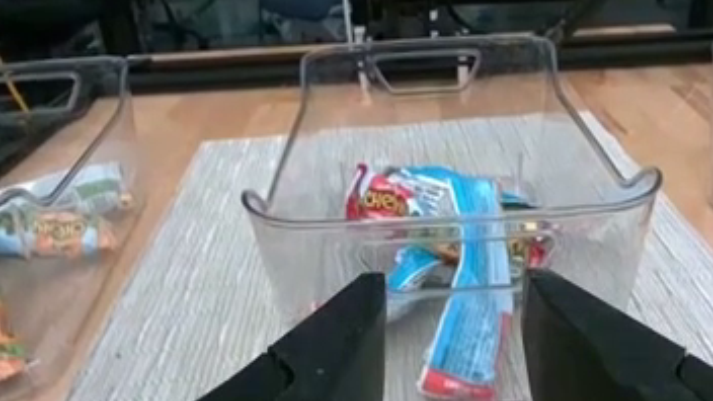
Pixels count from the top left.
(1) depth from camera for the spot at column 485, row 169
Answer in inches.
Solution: approximately 20.0 inches
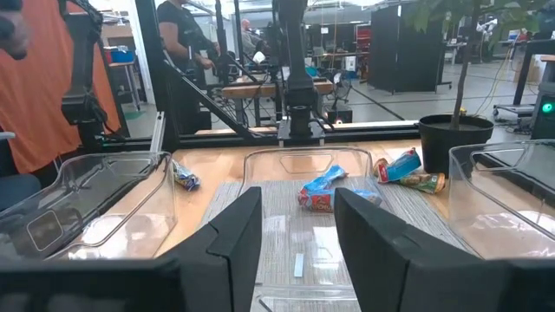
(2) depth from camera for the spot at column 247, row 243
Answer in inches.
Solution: approximately 2.9 inches
